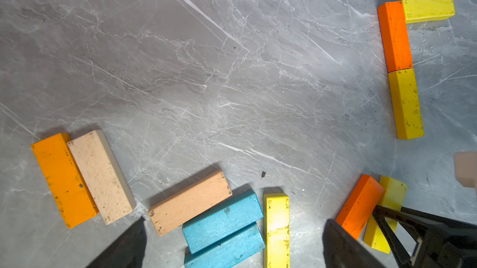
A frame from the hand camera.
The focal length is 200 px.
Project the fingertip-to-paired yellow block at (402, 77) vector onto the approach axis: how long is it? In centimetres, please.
20.3 centimetres
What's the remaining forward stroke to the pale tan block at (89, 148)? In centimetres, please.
10.5 centimetres
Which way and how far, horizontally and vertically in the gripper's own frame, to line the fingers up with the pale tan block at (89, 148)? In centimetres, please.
Left: 15.0 centimetres; down: 2.6 centimetres
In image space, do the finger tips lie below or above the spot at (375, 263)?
Above
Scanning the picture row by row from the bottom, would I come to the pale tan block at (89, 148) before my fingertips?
No
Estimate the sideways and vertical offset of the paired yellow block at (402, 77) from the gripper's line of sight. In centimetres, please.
Right: 23.0 centimetres; up: 1.5 centimetres
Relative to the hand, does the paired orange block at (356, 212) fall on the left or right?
Right
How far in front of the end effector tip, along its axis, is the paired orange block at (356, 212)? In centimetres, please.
11.2 centimetres
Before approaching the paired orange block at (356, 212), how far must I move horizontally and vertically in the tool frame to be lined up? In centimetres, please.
Right: 15.4 centimetres; down: 12.5 centimetres
